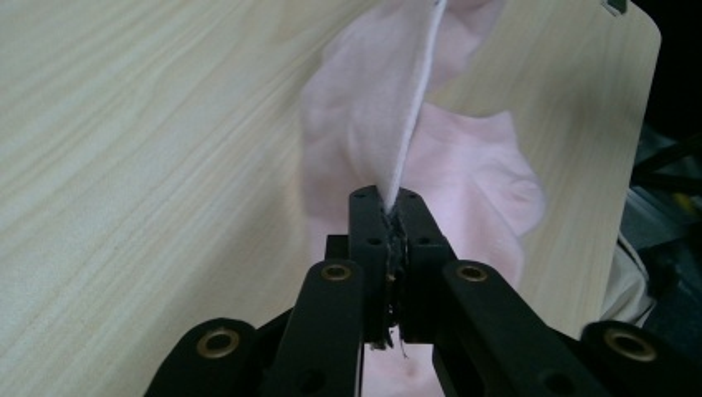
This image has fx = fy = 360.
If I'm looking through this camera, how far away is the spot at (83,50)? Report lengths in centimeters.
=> 17.1 cm
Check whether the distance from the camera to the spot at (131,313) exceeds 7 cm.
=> yes
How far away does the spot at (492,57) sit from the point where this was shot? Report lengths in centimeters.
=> 25.7 cm
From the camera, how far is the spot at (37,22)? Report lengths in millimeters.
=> 169 mm
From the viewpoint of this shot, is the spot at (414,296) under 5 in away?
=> yes
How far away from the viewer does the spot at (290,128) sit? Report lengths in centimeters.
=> 18.8 cm
